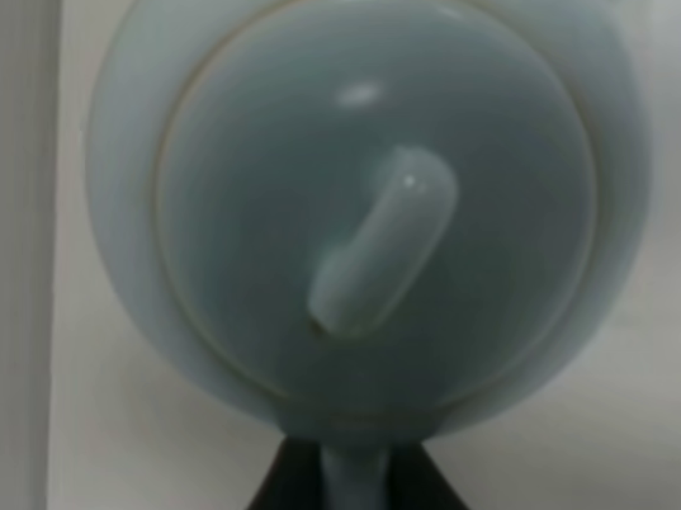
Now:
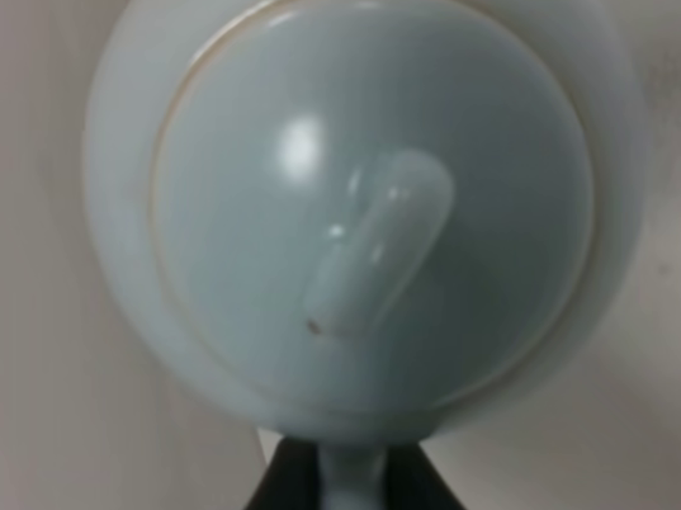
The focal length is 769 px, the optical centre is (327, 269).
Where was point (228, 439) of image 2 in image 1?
[10, 423]
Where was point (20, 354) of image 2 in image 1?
out of view
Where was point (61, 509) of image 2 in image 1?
out of view
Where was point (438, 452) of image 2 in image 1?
[233, 474]
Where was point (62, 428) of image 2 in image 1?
out of view
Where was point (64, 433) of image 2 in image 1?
out of view
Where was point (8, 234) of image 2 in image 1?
out of view
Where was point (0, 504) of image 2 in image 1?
out of view
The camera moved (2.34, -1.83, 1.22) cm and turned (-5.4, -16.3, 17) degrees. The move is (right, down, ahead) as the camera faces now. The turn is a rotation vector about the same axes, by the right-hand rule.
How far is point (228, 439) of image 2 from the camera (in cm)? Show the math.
Same point in image 1: (10, 423)
Lens distortion: small
With the camera's turn undone = (10, 423) rotated by (5.4, 16.3, -17) degrees = (288, 390)
Shift in x = 288 - 228 = 60 px
Pixels from centre = 288 - 327 = -39 px
Depth = (focal length * move right - pixels from centre * move ahead) / shift = (769 * 2.34 - (-39) * 1.22) / 60 = (1799.46 - (-47.58)) / 60 = 1847.04 / 60 = 30.8 cm
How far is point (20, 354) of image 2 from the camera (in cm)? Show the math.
Same point in image 1: out of view, so can't triangulate
Depth ≈ 28.8 cm
